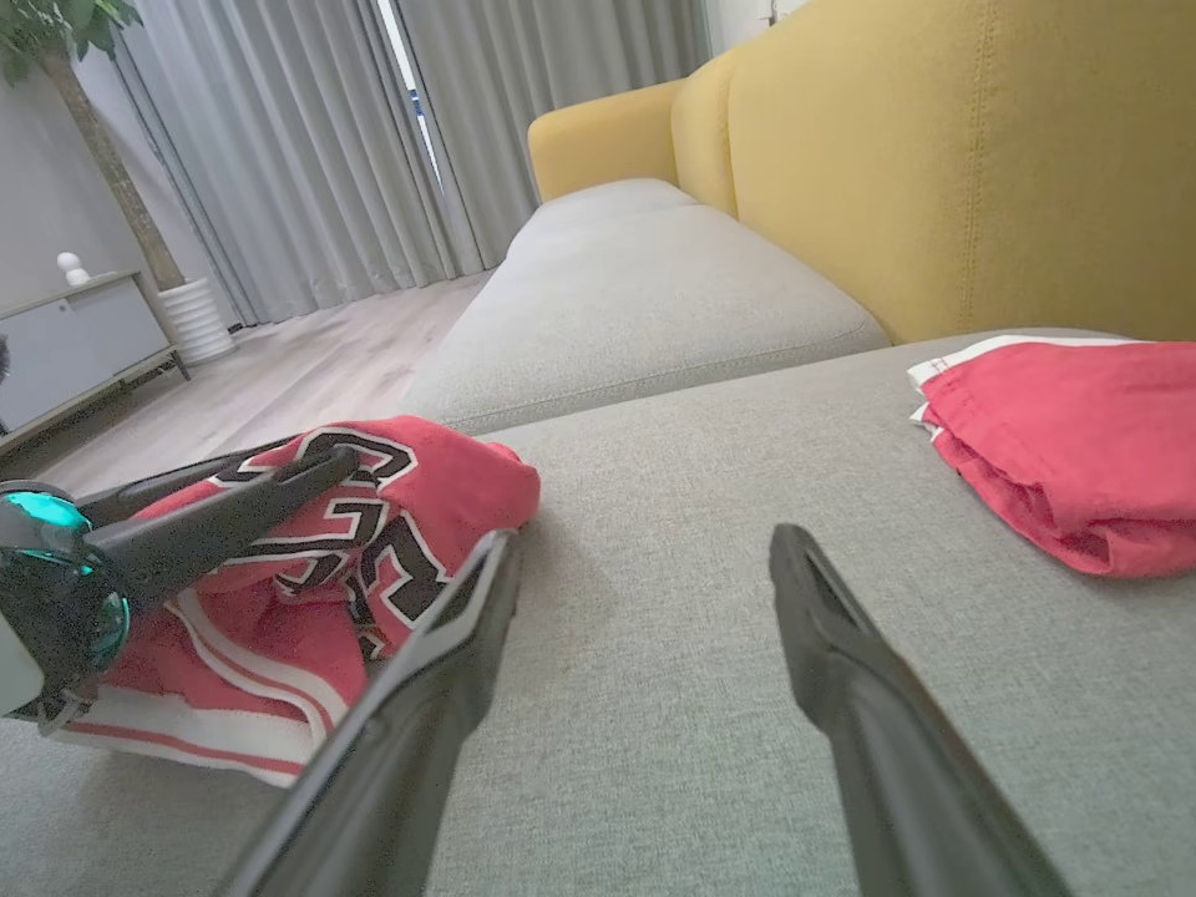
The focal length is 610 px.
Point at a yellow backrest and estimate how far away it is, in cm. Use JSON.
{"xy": [1003, 157], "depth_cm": 48.7}
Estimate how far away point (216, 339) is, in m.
2.963
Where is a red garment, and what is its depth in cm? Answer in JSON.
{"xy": [1169, 456], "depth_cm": 22.1}
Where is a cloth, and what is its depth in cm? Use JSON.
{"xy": [233, 683], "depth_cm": 20.8}
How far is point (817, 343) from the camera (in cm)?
60.8
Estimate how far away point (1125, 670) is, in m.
0.187
